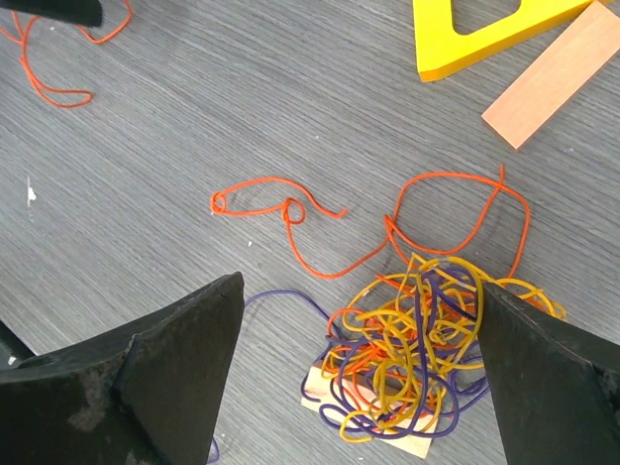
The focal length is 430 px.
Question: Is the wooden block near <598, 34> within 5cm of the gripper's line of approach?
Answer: No

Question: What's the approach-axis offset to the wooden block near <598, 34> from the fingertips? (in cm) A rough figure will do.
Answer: 12cm

